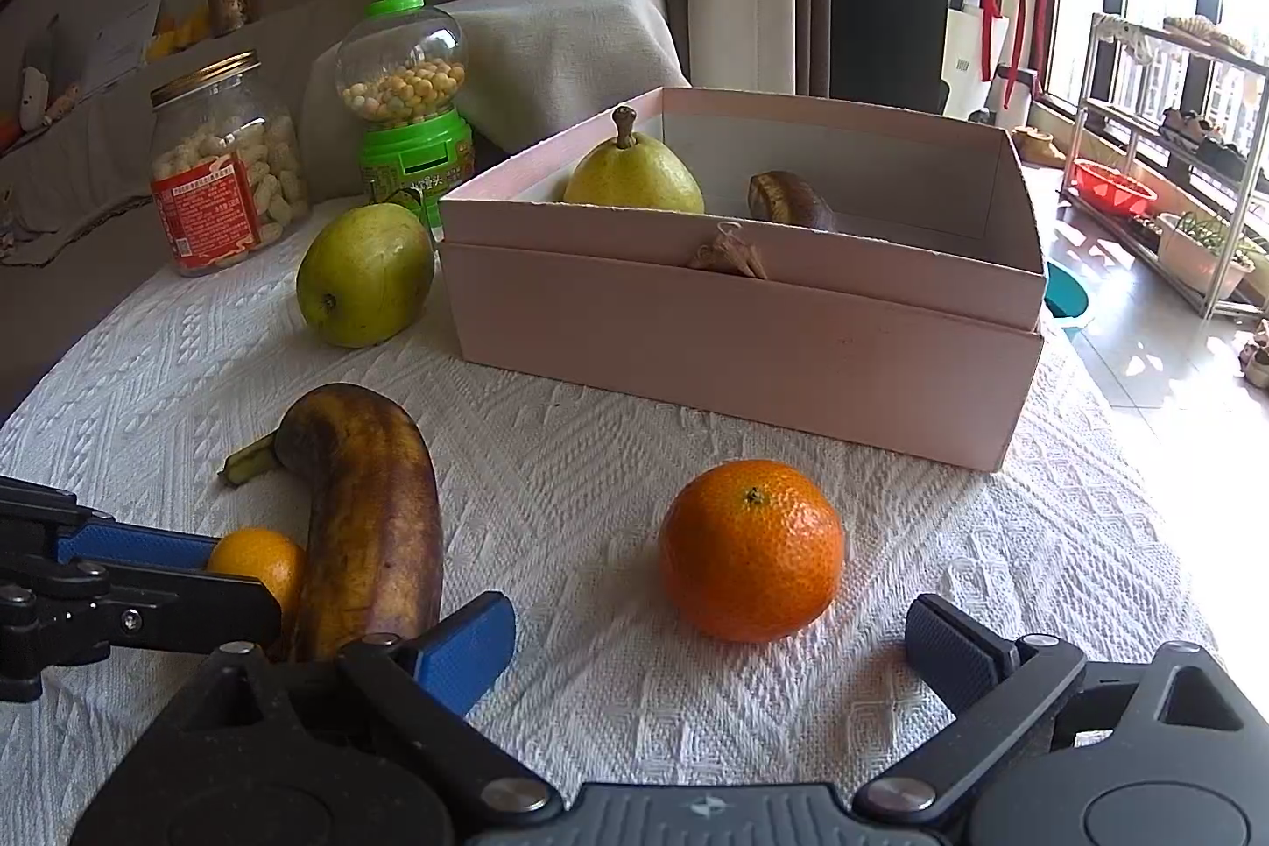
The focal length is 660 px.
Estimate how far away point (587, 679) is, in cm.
14.2
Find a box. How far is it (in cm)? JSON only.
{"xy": [892, 330], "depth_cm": 17.2}
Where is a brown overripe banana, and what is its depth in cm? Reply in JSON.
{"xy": [362, 456], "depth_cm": 15.3}
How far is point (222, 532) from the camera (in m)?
0.172
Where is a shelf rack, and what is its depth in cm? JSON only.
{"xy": [1209, 302], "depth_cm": 137.5}
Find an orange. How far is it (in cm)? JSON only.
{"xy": [751, 536], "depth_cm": 13.2}
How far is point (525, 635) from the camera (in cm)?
15.1
